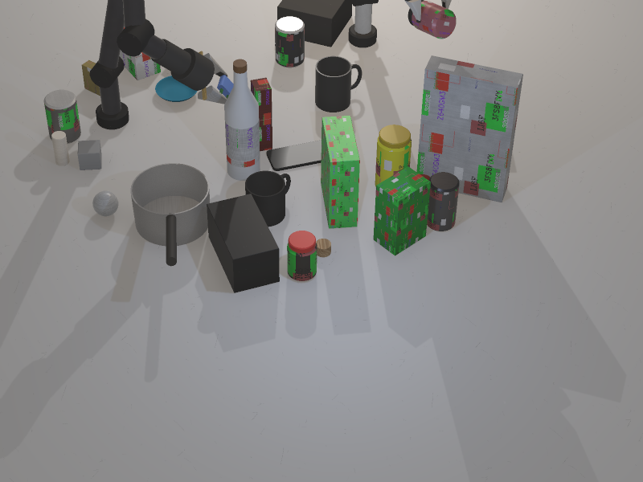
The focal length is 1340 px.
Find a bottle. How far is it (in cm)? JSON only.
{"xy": [242, 127], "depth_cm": 295.2}
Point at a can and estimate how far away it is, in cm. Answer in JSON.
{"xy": [443, 201], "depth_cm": 287.6}
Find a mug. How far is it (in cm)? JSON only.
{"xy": [269, 194], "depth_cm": 299.2}
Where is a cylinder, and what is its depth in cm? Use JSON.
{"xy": [323, 247], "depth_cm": 286.3}
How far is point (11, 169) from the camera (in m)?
3.079
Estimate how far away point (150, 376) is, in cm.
262.5
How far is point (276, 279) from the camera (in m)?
2.812
